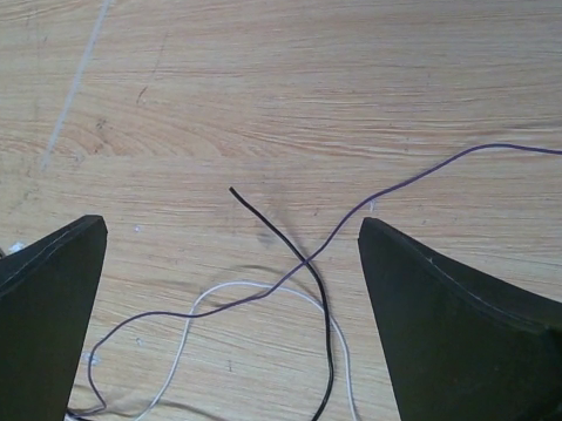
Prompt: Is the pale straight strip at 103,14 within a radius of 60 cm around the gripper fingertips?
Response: yes

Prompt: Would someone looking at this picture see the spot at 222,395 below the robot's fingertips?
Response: yes

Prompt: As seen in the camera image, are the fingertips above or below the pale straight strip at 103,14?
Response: below

